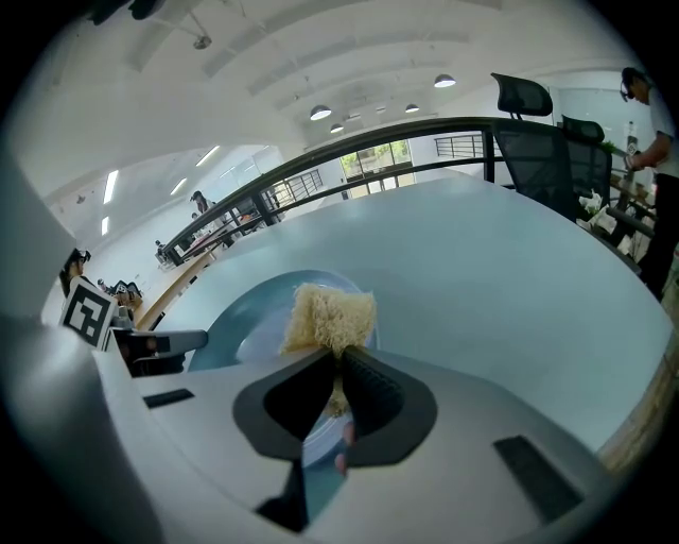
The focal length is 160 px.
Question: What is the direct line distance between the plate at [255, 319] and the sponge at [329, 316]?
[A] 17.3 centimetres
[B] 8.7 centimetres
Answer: A

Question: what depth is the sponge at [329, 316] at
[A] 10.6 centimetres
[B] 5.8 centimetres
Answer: A

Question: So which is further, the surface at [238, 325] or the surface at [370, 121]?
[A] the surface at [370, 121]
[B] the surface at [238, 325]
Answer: A

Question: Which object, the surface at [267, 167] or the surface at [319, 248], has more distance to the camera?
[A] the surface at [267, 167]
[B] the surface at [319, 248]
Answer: A

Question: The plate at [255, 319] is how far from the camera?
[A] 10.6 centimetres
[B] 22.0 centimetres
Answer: B

